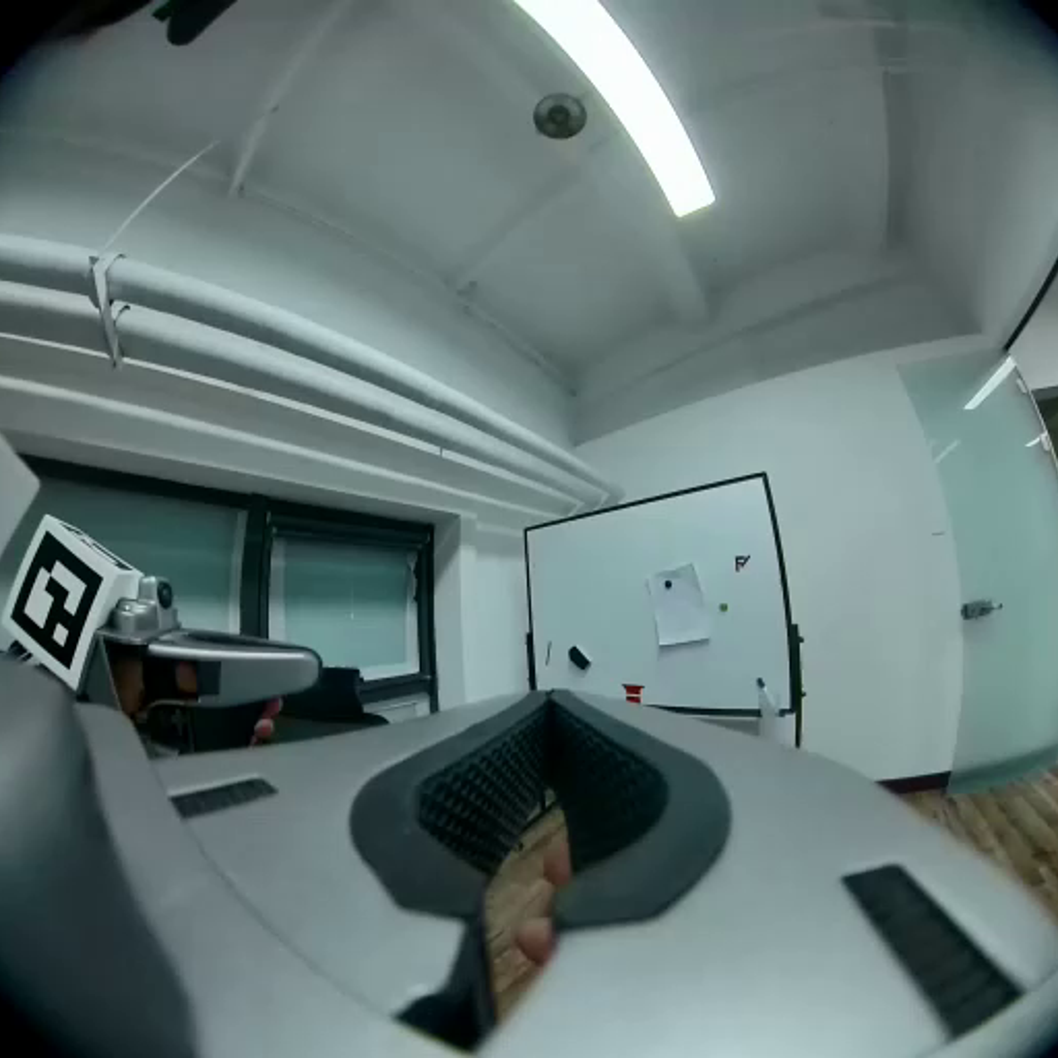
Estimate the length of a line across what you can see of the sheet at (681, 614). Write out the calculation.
Real size ≈ 30.5 cm
Edges: (674, 569), (687, 643)
Apparent size = sqrt((687 - 674)^2 + (643 - 569)^2) = 75 px
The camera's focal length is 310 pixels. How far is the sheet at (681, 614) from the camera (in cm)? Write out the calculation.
Distance from the camera = focal length * real size / apparent size = 310 * 30.5 / 75 = 126.1 cm
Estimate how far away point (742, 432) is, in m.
1.726
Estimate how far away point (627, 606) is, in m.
1.331
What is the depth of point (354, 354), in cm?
75.3
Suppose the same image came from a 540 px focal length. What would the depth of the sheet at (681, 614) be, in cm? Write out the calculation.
Distance from the camera = focal length * real size / apparent size = 540 * 30.5 / 75 = 219.6 cm
